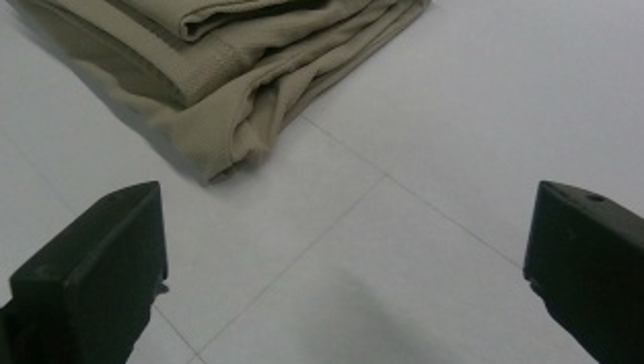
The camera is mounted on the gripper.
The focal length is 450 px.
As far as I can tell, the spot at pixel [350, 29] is 204 mm from the camera.
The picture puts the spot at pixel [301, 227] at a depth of 162 mm.
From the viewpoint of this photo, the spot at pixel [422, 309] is 146 mm away.
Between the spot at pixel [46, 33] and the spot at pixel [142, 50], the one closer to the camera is the spot at pixel [142, 50].
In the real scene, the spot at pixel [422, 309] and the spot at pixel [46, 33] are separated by 219 mm, point to point.
